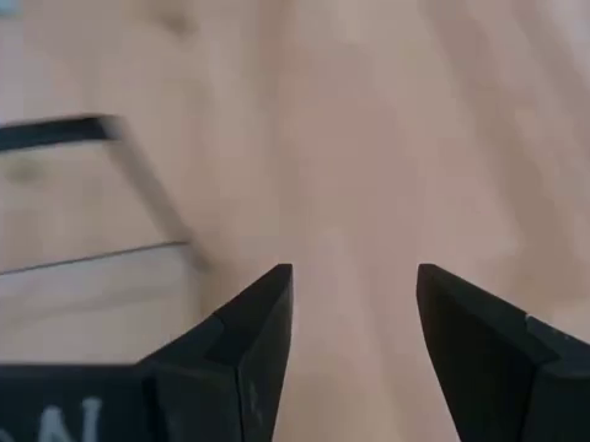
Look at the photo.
**Question:** Which of the spot at pixel 444,306 and the spot at pixel 375,213 is at the front, depth-wise?
A. the spot at pixel 375,213
B. the spot at pixel 444,306
**Answer:** B. the spot at pixel 444,306

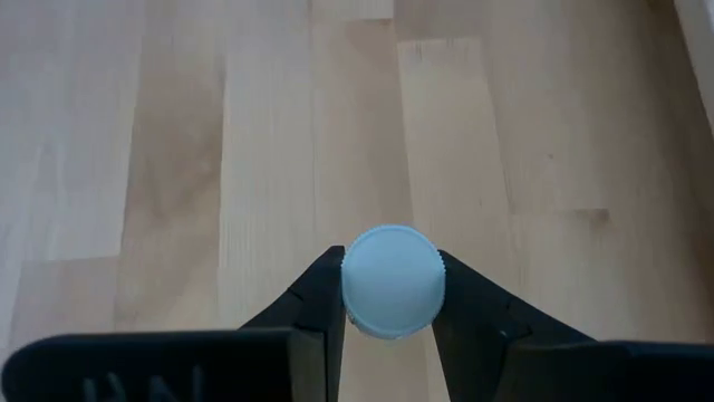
**Question:** Which of the spot at pixel 401,254 and the spot at pixel 58,41 is at the front, depth-wise?
A. the spot at pixel 401,254
B. the spot at pixel 58,41
**Answer:** A. the spot at pixel 401,254

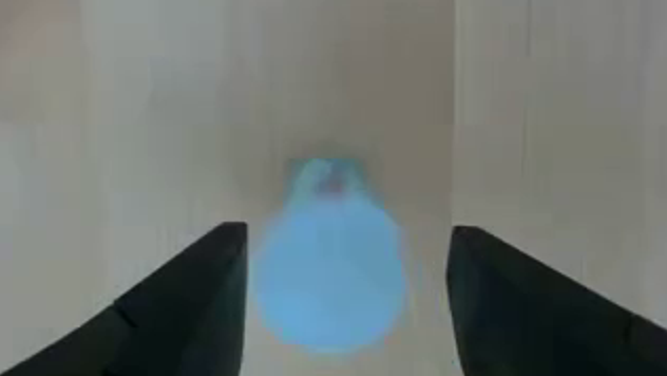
**Question:** Which of the spot at pixel 182,43 and the spot at pixel 482,267 is at the front, depth-wise?
A. the spot at pixel 182,43
B. the spot at pixel 482,267
**Answer:** B. the spot at pixel 482,267

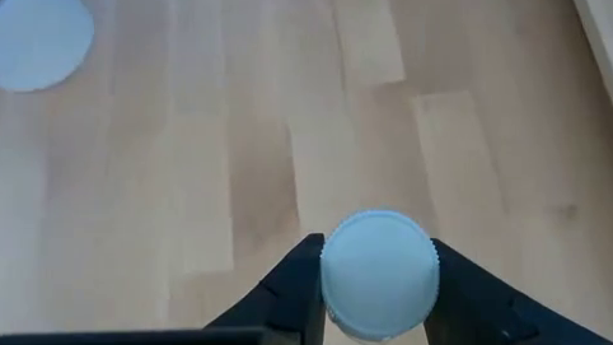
**Question:** Which of the spot at pixel 497,336 and the spot at pixel 556,117 is at the front, depth-wise?
A. the spot at pixel 556,117
B. the spot at pixel 497,336
**Answer:** B. the spot at pixel 497,336

